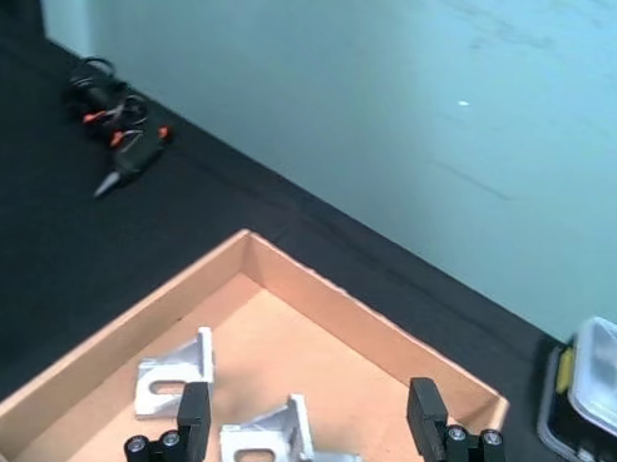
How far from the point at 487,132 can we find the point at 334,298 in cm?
40.4

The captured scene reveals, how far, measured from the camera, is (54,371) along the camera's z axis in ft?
0.78

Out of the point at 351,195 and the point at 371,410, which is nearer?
the point at 371,410

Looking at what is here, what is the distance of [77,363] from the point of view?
24.9 centimetres

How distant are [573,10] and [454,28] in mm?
125

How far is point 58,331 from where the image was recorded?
0.979ft

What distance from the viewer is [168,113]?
1.709ft

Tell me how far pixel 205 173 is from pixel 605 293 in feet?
1.74

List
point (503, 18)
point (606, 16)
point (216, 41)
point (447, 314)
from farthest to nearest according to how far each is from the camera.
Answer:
1. point (216, 41)
2. point (503, 18)
3. point (606, 16)
4. point (447, 314)

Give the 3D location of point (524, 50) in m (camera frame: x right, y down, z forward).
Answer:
(0.244, -0.205, 0.573)

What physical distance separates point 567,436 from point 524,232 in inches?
15.51

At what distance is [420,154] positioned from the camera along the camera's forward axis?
2.303 feet

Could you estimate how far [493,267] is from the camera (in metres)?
0.72

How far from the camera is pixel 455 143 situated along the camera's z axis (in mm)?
667

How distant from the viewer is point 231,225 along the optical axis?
41.3 centimetres

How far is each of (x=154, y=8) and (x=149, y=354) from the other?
744mm

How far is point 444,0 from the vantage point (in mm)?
594

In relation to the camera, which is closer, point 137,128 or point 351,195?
point 137,128

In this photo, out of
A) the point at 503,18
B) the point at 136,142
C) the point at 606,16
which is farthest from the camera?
the point at 503,18

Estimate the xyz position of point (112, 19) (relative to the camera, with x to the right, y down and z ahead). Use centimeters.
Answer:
(-38.0, -41.1, 92.1)

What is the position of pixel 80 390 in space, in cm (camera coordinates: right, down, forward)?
(-12.5, 8.8, 26.3)

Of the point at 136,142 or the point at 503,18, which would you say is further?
the point at 503,18

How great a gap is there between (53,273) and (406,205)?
21.22 inches
